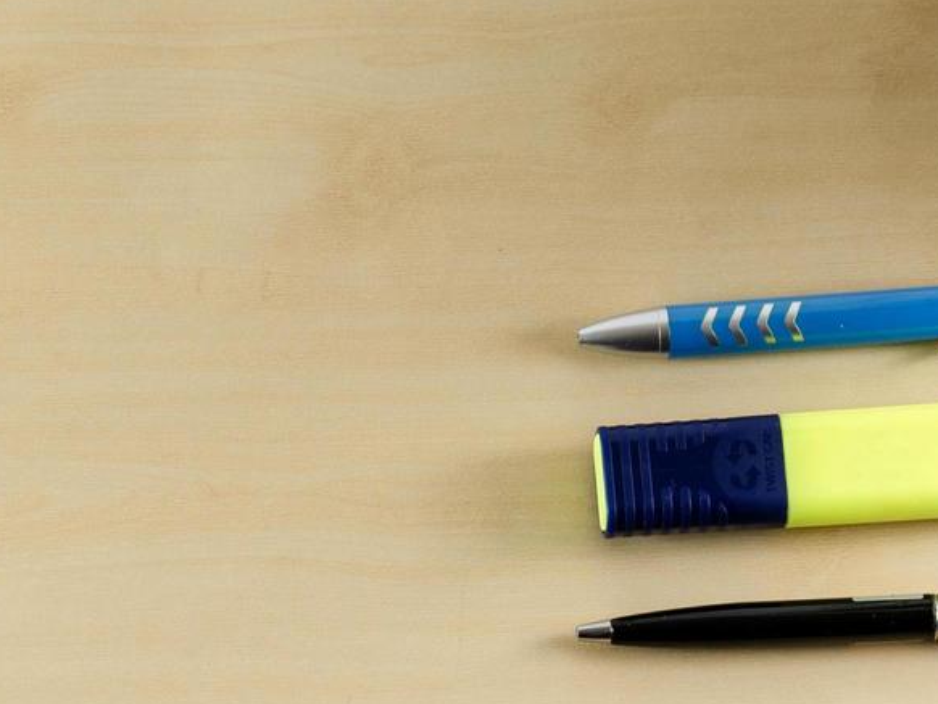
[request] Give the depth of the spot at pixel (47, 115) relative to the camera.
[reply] Approx. 49.2 centimetres
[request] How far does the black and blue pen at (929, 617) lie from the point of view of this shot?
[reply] Approx. 47.2 centimetres
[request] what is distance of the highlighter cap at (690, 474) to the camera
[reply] Approx. 47.3 centimetres
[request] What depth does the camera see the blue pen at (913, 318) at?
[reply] Approx. 47.5 centimetres
